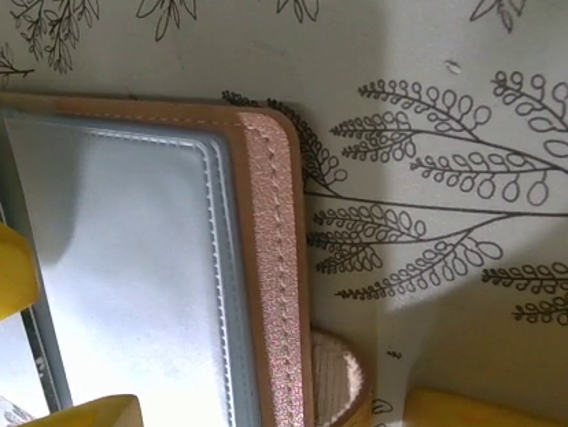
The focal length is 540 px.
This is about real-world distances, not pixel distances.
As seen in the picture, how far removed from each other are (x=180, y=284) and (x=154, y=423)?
4.7 centimetres

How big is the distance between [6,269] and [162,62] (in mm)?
57

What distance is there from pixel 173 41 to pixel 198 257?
3.8 cm

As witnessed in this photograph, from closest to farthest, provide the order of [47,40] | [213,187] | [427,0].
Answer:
[427,0] < [213,187] < [47,40]

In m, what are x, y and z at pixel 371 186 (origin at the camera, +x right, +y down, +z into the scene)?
(0.013, -0.004, 0.082)

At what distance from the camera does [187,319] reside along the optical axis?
105mm

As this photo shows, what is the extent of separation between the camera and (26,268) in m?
0.12

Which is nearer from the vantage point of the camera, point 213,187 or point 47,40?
point 213,187

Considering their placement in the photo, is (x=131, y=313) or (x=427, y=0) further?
(x=131, y=313)

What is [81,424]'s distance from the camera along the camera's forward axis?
0.08 metres

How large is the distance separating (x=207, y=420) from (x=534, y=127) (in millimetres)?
87

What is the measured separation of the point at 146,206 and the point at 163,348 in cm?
3.3

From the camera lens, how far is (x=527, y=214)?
7.1cm

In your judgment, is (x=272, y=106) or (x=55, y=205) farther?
(x=55, y=205)

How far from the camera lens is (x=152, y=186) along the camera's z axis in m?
0.10

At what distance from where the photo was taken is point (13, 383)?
171mm

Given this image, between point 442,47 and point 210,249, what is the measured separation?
0.164ft

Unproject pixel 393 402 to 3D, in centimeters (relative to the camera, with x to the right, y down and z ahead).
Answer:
(1.9, 3.3, 9.5)

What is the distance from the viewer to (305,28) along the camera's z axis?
79 millimetres

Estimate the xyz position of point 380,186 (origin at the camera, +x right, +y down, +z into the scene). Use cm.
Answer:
(1.4, -0.4, 8.1)

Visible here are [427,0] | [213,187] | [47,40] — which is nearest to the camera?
[427,0]

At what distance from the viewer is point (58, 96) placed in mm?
117

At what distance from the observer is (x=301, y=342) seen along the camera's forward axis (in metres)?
0.09
